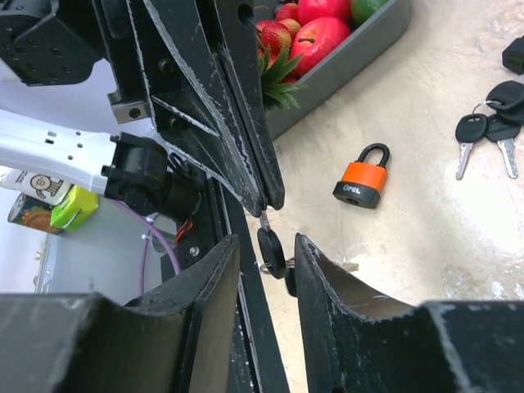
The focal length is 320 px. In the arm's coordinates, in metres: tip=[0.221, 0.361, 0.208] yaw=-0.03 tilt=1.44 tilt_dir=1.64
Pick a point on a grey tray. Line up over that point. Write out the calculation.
Grey tray: at (385, 28)
Where the gripper would land: (265, 240)
Offset right in the image: about 0.064 m
Offset up in the image: about 0.292 m
Image right, in the arm's axes = (cos(yaw), sin(yaw)) = (cos(-0.03), sin(-0.03)) = (1.000, -0.030)
Image up, in the arm's axes = (-sin(yaw), cos(yaw)) = (0.030, 1.000)
Move = offset right * image right + offset up * image up = 0.064 * (1.000, -0.030) + 0.292 * (0.030, 1.000) = (0.073, 0.290) m
Goal = tip + move = (0.221, 0.361) + (0.073, 0.290) = (0.294, 0.651) m
Length of the move = sqrt(0.073^2 + 0.290^2) = 0.299 m
Lined up already (within 0.02 m)? 0.299 >= 0.02, so no
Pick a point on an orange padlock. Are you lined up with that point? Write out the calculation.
Orange padlock: at (361, 186)
Where the gripper would land: (265, 240)
Offset right in the image: about -0.001 m
Offset up in the image: about 0.116 m
Image right, in the arm's axes = (cos(yaw), sin(yaw)) = (cos(-0.03), sin(-0.03)) = (1.000, -0.030)
Image up, in the arm's axes = (-sin(yaw), cos(yaw)) = (0.030, 1.000)
Move = offset right * image right + offset up * image up = -0.001 * (1.000, -0.030) + 0.116 * (0.030, 1.000) = (0.002, 0.116) m
Goal = tip + move = (0.221, 0.361) + (0.002, 0.116) = (0.223, 0.477) m
Length of the move = sqrt(0.002^2 + 0.116^2) = 0.116 m
Lined up (within 0.02 m)? 0.116 >= 0.02, so no
